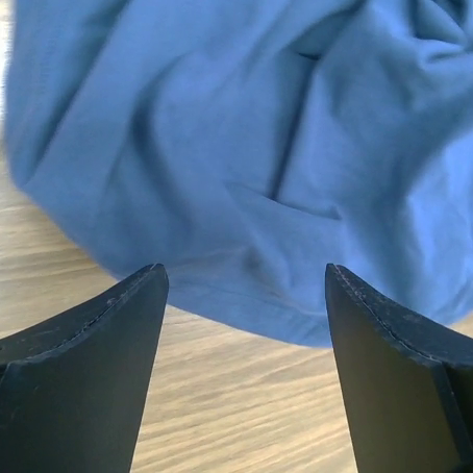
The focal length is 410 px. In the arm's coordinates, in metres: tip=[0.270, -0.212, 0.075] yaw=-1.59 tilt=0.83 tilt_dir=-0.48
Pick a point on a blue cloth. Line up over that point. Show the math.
Blue cloth: at (243, 131)
Where the gripper would land: (195, 242)
Error right in the picture ≈ 0.025 m
Error up in the picture ≈ 0.054 m
Picture right, in the arm's axes = (cos(yaw), sin(yaw)) = (cos(-1.59), sin(-1.59)) = (-0.019, -1.000)
Picture up, in the arm's axes = (-sin(yaw), cos(yaw)) = (1.000, -0.019)
Move = error right × picture right + error up × picture up = 0.025 × (-0.019, -1.000) + 0.054 × (1.000, -0.019) = (0.054, -0.026) m
New position = tip + move = (0.270, -0.212) + (0.054, -0.026) = (0.324, -0.238) m
Distance to move = √(0.054² + (-0.026)²) = 0.060 m
Lined up to begin with (within 0.02 m)? 0.060 ≥ 0.02, so no
